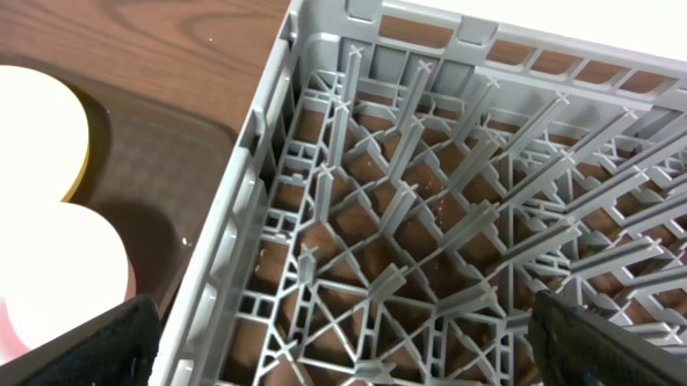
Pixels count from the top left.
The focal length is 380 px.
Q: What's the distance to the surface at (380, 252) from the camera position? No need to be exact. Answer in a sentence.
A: Relative to the camera, the surface at (380, 252) sits at a depth of 30 centimeters.
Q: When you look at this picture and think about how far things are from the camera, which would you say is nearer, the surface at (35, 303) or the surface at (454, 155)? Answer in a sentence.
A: Comparing how far the surface at (35, 303) and the surface at (454, 155) are from the camera, the nearer is the surface at (35, 303).
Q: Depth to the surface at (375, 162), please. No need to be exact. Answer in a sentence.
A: The camera sees the surface at (375, 162) at a depth of 34 centimeters.
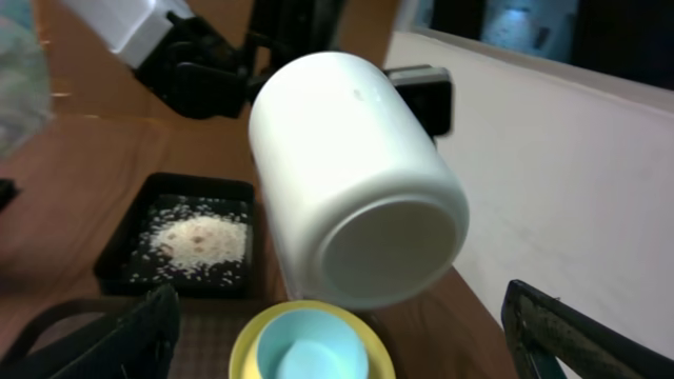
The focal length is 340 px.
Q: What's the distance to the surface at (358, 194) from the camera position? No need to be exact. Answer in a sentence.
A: Relative to the camera, the surface at (358, 194) sits at a depth of 9 centimeters.
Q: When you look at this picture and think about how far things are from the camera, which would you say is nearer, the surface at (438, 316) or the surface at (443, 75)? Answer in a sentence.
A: Comparing how far the surface at (438, 316) and the surface at (443, 75) are from the camera, the nearer is the surface at (443, 75).
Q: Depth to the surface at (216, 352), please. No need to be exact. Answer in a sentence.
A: The camera sees the surface at (216, 352) at a depth of 39 centimeters.
